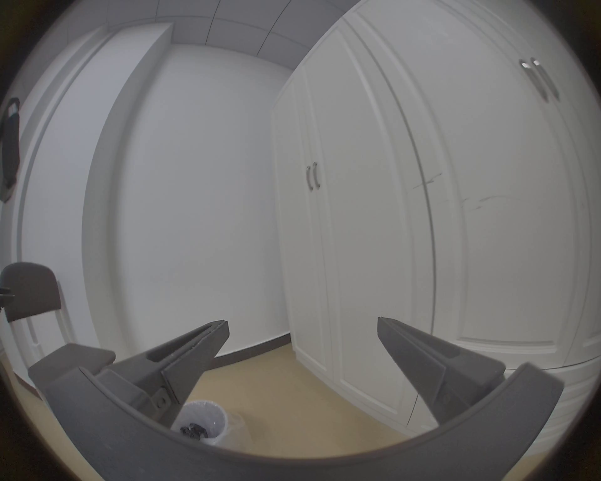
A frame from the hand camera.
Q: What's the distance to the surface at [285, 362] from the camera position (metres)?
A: 0.931 m
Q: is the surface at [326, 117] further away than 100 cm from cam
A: no
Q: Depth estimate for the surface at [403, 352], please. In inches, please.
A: 2.5 in
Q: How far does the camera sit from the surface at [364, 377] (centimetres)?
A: 47.6 cm
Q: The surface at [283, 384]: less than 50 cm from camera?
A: no
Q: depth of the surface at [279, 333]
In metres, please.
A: 1.138 m
